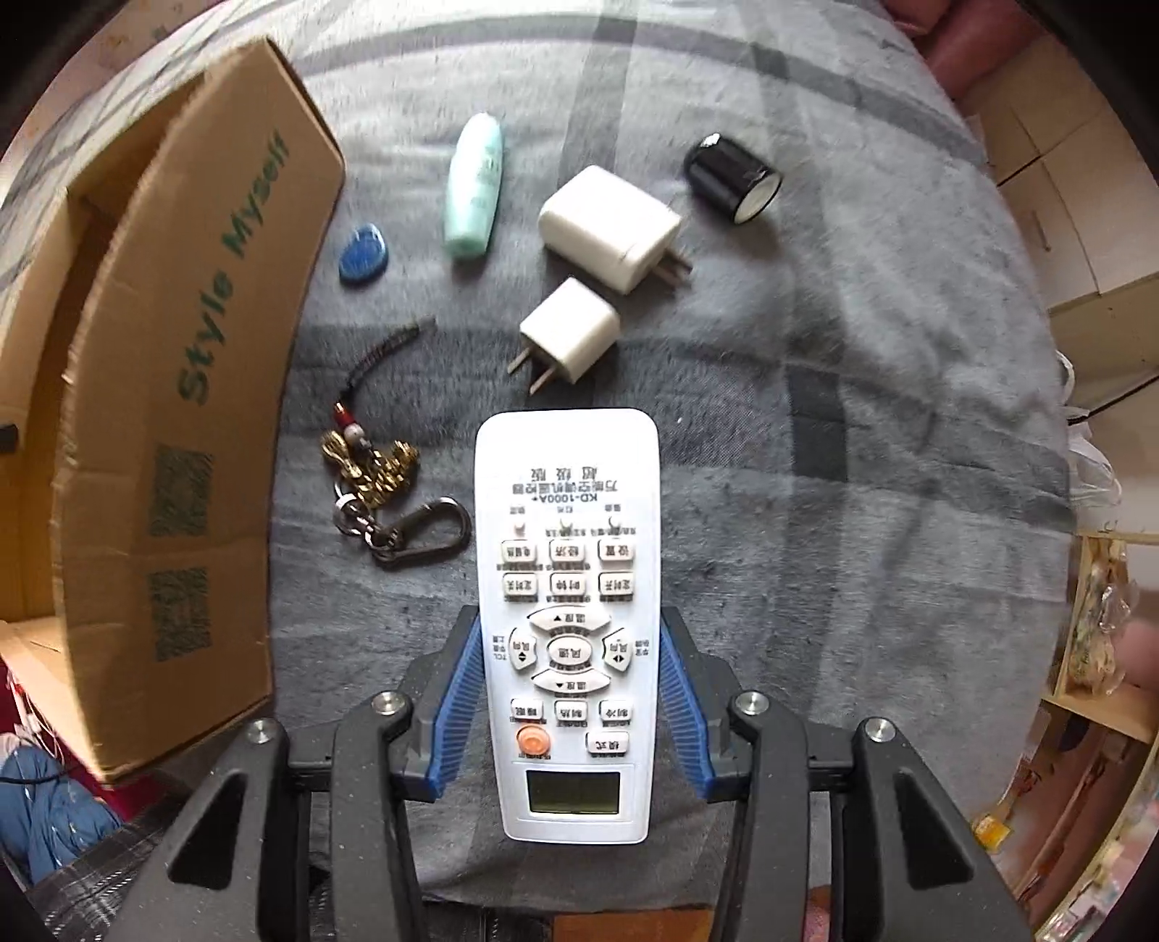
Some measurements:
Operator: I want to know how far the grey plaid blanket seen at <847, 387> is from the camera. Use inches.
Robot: Around 6.7 in.
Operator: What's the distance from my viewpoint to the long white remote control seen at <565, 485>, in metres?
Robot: It's 0.110 m away.
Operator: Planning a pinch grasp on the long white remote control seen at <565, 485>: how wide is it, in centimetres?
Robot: Best guess: 4.5 cm.
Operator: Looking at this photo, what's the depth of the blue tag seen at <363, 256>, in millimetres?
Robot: That's 175 mm.
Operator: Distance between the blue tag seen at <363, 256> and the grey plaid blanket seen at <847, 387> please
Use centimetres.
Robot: roughly 23.4 cm
